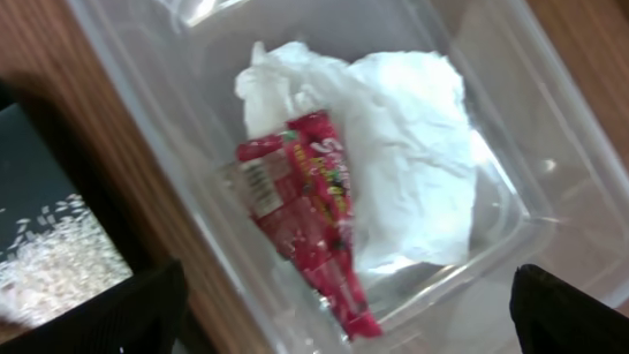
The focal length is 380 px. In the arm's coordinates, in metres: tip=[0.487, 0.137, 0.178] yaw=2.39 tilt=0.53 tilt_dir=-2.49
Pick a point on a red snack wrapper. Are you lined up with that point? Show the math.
Red snack wrapper: at (310, 209)
Where the gripper would land: (328, 219)
Gap right in the picture ≈ -0.011 m
Gap up in the picture ≈ 0.006 m
Picture right, in the arm's axes = (cos(yaw), sin(yaw)) = (cos(2.39), sin(2.39)) = (-0.731, 0.683)
Picture up, in the arm's axes = (-sin(yaw), cos(yaw)) = (-0.683, -0.731)
Move = gap right × picture right + gap up × picture up = -0.011 × (-0.731, 0.683) + 0.006 × (-0.683, -0.731) = (0.004, -0.012) m
Goal = tip + move = (0.487, 0.137) + (0.004, -0.012) = (0.491, 0.125) m
Distance to move = √(0.004² + (-0.012)²) = 0.013 m
Lined up (within 0.02 m)? 0.013 < 0.02, so yes
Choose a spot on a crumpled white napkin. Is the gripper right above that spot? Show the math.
Crumpled white napkin: at (407, 147)
Where the gripper would land: (328, 219)
Gap right in the picture ≈ 0.055 m
Gap up in the picture ≈ 0.046 m
Picture right, in the arm's axes = (cos(yaw), sin(yaw)) = (cos(2.39), sin(2.39)) = (-0.731, 0.683)
Picture up, in the arm's axes = (-sin(yaw), cos(yaw)) = (-0.683, -0.731)
Move = gap right × picture right + gap up × picture up = 0.055 × (-0.731, 0.683) + 0.046 × (-0.683, -0.731) = (-0.072, 0.004) m
Goal = tip + move = (0.487, 0.137) + (-0.072, 0.004) = (0.415, 0.141) m
Distance to move = √((-0.072)² + 0.004²) = 0.072 m
Lined up (within 0.02 m)? 0.072 ≥ 0.02, so no
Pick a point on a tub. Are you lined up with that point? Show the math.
Tub: at (581, 147)
Where the gripper would land: (328, 219)
Gap right in the picture ≈ 0.134 m
Gap up in the picture ≈ 0.042 m
Picture right, in the arm's axes = (cos(yaw), sin(yaw)) = (cos(2.39), sin(2.39)) = (-0.731, 0.683)
Picture up, in the arm's axes = (-sin(yaw), cos(yaw)) = (-0.683, -0.731)
Move = gap right × picture right + gap up × picture up = 0.134 × (-0.731, 0.683) + 0.042 × (-0.683, -0.731) = (-0.127, 0.061) m
Goal = tip + move = (0.487, 0.137) + (-0.127, 0.061) = (0.360, 0.198) m
Distance to move = √((-0.127)² + 0.061²) = 0.141 m
Lined up (within 0.02 m)? 0.141 ≥ 0.02, so no
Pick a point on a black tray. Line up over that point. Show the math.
Black tray: at (28, 204)
Where the gripper would land: (328, 219)
Gap right in the picture ≈ -0.207 m
Gap up in the picture ≈ 0.003 m
Picture right, in the arm's axes = (cos(yaw), sin(yaw)) = (cos(2.39), sin(2.39)) = (-0.731, 0.683)
Picture up, in the arm's axes = (-sin(yaw), cos(yaw)) = (-0.683, -0.731)
Move = gap right × picture right + gap up × picture up = -0.207 × (-0.731, 0.683) + 0.003 × (-0.683, -0.731) = (0.149, -0.144) m
Goal = tip + move = (0.487, 0.137) + (0.149, -0.144) = (0.636, -0.007) m
Distance to move = √(0.149² + (-0.144)²) = 0.207 m
Lined up before the move (within 0.02 m)? 0.207 ≥ 0.02, so no
